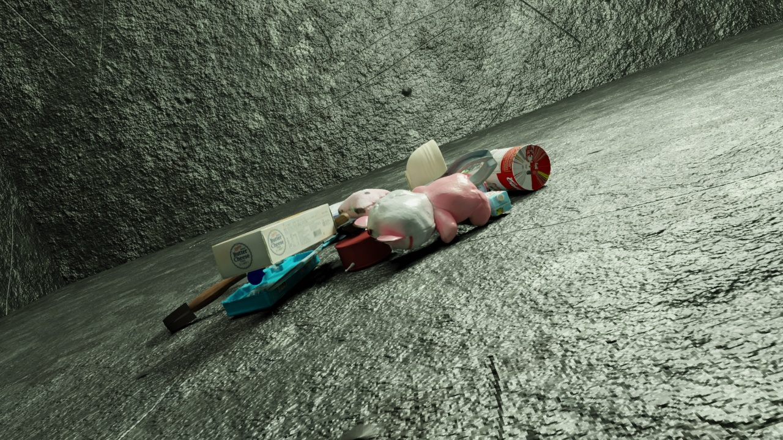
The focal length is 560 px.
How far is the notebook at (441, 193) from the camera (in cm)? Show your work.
Endpoints: (380, 241), (480, 191)
Actual size ≈ 25.5 cm
Size in pixels = √((480 − 380)² + (241 − 191)²) = 112 px
Distance = focal length × actual size / size in pixels = 560 × 25.5 / 112 = 127.5 cm
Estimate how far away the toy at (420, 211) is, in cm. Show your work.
Endpoints: (369, 232), (487, 198)
Actual size ≈ 20.4 cm
Size in pixels = √((487 − 369)² + (232 − 198)²) = 123 px
Distance = focal length × actual size / size in pixels = 560 × 20.4 / 123 = 92.9 cm
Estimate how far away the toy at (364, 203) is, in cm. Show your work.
Endpoints: (349, 217), (385, 189)
Actual size ≈ 8.5 cm
Size in pixels = √((385 − 349)² + (217 − 189)²) = 46 px
Distance = focal length × actual size / size in pixels = 560 × 8.5 / 46 = 103.5 cm
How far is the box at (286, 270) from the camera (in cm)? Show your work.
Endpoints: (228, 316), (337, 236)
Actual size ≈ 24.4 cm
Size in pixels = √((337 − 228)² + (316 − 236)²) = 135 px
Distance = focal length × actual size / size in pixels = 560 × 24.4 / 135 = 101.2 cm
